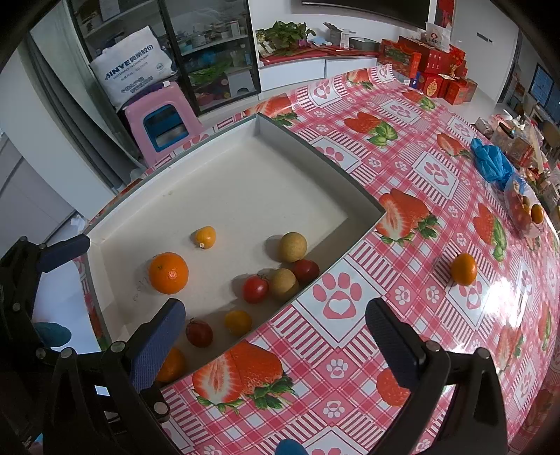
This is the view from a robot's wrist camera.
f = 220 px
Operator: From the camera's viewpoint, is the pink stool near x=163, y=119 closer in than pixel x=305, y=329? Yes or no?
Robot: no
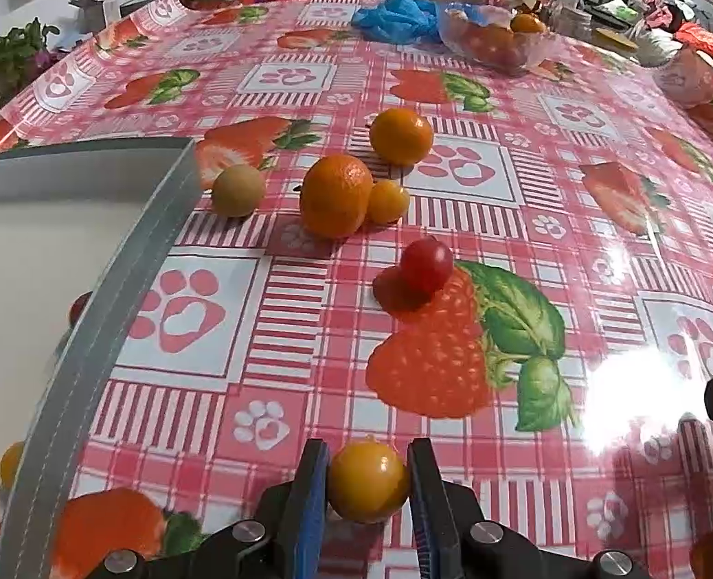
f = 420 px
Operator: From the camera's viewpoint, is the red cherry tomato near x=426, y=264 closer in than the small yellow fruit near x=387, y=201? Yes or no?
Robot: yes
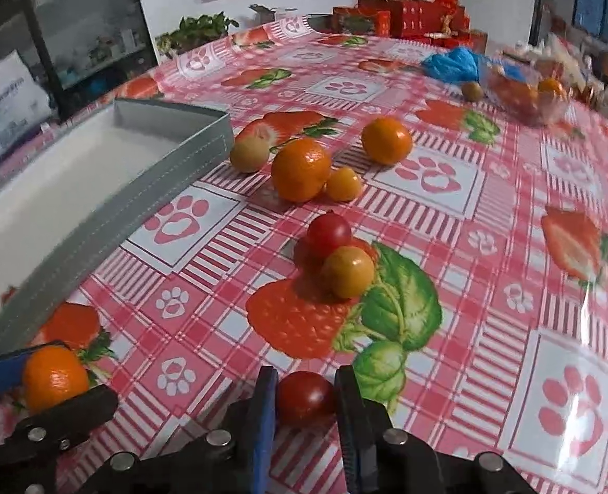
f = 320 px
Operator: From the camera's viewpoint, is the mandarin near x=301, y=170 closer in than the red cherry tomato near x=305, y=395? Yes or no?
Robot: no
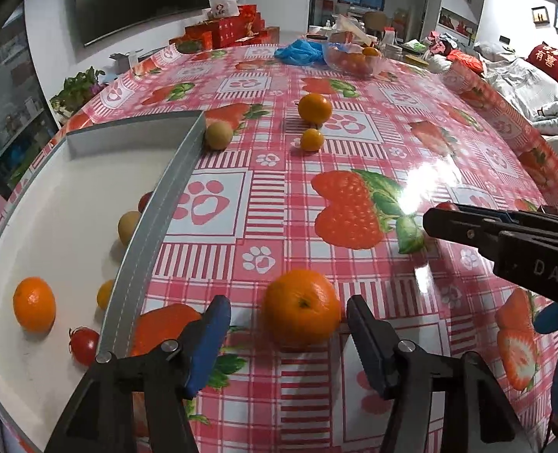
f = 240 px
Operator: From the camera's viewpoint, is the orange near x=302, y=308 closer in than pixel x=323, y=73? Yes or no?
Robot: yes
